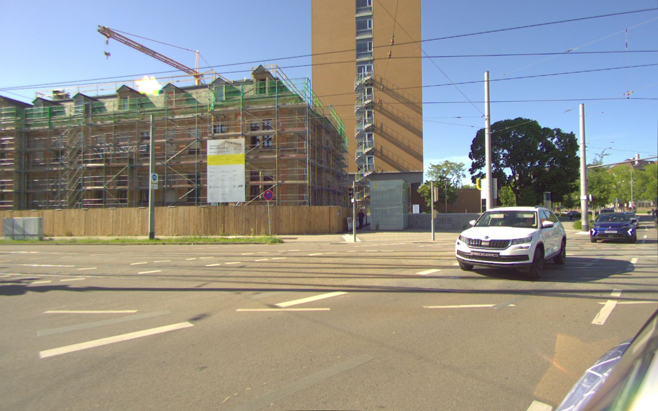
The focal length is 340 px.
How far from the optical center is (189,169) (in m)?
31.1

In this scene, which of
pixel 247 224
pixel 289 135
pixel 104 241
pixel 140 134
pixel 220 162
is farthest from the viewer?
pixel 140 134

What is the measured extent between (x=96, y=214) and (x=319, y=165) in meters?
18.9

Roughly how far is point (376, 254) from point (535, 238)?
5.52 m

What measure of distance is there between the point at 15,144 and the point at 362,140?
138ft

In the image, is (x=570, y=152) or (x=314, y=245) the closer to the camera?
(x=314, y=245)

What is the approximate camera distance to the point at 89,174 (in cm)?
3364

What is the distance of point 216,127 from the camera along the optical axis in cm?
3018

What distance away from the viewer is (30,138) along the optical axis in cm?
3533

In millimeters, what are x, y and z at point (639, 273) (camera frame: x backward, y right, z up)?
(-8058, 7456, -1647)

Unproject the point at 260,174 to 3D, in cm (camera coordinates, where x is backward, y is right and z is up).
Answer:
(-2856, -535, 218)

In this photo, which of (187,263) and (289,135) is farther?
(289,135)

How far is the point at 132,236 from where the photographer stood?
21.2 meters

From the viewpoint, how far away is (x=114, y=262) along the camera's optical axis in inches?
434

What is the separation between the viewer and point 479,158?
77.5 meters

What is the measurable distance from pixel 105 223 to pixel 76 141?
1413cm

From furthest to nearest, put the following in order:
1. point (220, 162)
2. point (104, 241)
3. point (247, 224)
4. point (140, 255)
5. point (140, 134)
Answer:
point (140, 134) > point (220, 162) > point (247, 224) > point (104, 241) > point (140, 255)

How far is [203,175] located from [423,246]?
22.3 m

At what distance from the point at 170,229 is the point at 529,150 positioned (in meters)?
63.9

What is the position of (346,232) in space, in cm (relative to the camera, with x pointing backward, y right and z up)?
(-2515, 163, -218)

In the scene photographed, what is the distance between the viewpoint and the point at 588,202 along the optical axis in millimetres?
29370

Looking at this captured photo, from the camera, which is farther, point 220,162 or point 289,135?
point 289,135

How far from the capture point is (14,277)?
8.62 metres
